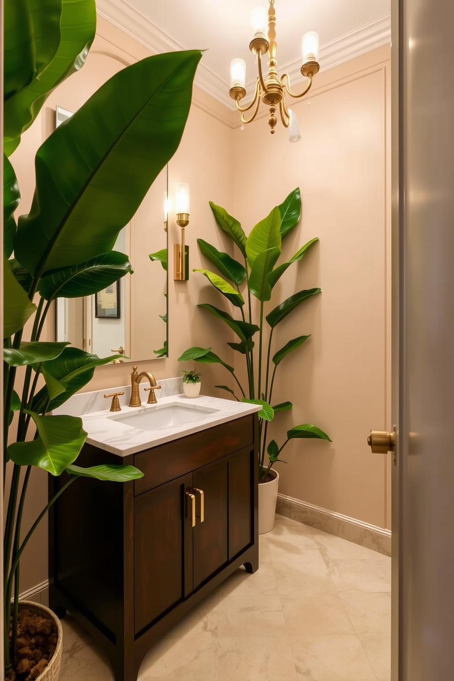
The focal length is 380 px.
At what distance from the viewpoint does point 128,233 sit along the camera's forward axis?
1974 mm

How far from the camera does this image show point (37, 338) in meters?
1.10

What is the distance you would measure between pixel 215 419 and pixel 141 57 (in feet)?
6.46

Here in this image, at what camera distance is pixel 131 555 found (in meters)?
1.32

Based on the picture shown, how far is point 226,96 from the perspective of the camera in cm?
258

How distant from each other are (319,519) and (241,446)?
91cm

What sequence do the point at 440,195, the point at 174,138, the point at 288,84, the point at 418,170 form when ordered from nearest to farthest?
the point at 440,195, the point at 418,170, the point at 174,138, the point at 288,84

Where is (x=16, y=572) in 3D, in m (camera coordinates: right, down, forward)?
(-0.59, 0.64, 1.05)

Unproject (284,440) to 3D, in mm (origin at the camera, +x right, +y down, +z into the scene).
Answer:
(382, 662, 2521)

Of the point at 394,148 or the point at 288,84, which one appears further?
the point at 288,84

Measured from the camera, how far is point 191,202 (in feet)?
7.85

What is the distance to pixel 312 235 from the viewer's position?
234 cm

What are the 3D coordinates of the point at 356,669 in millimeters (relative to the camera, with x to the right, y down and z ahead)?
(474, 1206, 1391)

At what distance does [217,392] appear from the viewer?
2.62 metres

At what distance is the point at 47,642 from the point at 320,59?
2968 mm

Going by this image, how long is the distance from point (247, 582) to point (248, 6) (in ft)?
9.46

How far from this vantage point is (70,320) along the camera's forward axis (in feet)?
5.72

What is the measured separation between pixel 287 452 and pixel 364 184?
66.9 inches

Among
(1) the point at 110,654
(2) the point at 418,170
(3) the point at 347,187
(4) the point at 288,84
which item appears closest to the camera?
(2) the point at 418,170

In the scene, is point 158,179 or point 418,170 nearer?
point 418,170

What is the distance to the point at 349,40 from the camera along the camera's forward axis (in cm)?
211

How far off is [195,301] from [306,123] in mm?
1302

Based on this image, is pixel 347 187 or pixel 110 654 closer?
pixel 110 654
